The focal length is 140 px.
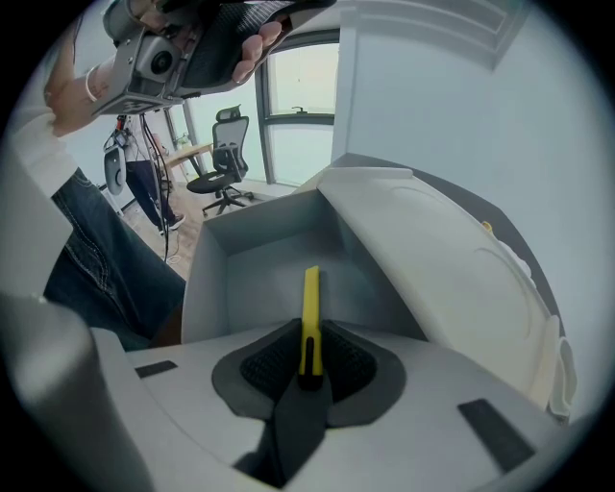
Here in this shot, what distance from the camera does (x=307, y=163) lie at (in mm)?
1628

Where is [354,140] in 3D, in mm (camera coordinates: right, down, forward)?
(379, -908, 1044)

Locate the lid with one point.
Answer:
[436, 264]

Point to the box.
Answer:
(252, 252)

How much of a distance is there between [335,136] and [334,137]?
1.3 centimetres

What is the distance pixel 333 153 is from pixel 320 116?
464mm

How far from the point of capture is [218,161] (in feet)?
4.776

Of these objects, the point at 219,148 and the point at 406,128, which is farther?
the point at 219,148

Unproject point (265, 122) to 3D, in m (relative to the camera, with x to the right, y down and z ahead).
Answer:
(-0.531, -1.518, 1.403)

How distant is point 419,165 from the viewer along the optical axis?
923 millimetres

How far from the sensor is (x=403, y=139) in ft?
2.817

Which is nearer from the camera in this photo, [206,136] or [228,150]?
[228,150]

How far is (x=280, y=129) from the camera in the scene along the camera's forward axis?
144.2cm

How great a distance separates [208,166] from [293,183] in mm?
1828

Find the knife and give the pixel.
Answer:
[311,303]

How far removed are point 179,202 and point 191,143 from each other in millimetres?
1153

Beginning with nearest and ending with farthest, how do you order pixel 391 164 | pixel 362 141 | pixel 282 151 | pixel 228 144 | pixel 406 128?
pixel 391 164, pixel 406 128, pixel 362 141, pixel 228 144, pixel 282 151

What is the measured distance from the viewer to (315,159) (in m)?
1.543

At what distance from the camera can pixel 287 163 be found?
174.4cm

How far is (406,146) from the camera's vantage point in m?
0.878
